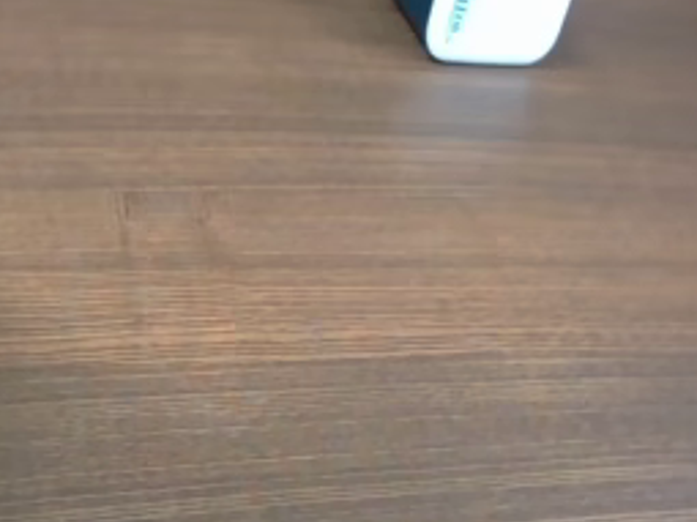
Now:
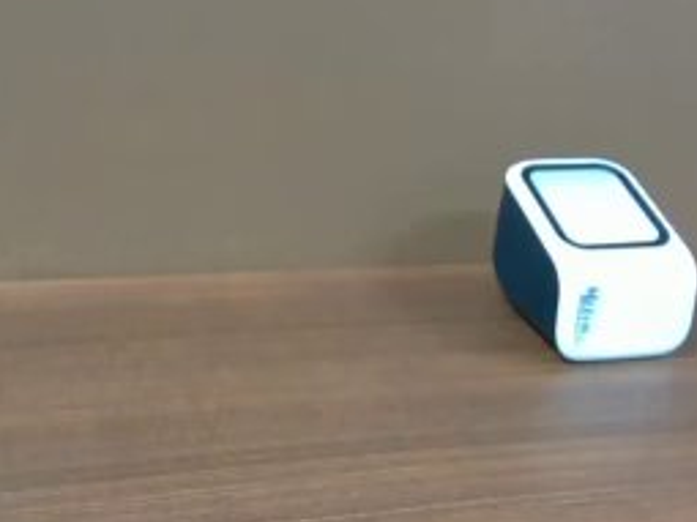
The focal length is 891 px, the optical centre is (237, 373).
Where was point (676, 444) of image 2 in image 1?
[515, 151]
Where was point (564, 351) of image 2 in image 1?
[432, 49]
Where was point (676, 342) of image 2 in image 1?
[540, 54]
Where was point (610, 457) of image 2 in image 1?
[452, 158]
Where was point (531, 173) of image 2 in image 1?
out of view
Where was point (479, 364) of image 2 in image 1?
[347, 53]
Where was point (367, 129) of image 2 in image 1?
out of view
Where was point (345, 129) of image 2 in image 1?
out of view
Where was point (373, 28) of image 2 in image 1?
out of view
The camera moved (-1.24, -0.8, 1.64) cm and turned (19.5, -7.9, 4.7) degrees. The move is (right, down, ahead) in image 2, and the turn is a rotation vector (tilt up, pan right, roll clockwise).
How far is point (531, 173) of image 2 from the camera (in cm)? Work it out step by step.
Same point in image 1: out of view, so can't triangulate
Depth ≈ 55.5 cm
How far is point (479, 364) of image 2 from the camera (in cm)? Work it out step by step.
Same point in image 1: (347, 53)
Lens distortion: small
Corrected for the turn = (347, 53) rotated by (-19.5, 7.9, -4.7) degrees = (451, 353)
Shift in x = 451 − 479 = -28 px
Pixels from centre = 451 − 237 = 214 px
Depth = (focal length × move right − pixels from centre × move ahead) / shift = (891 × (-1.24) − 214 × 1.64) / (-28) = (-1104.84 − 350.96) / (-28) = -1455.8 / (-28) = 52.0 cm
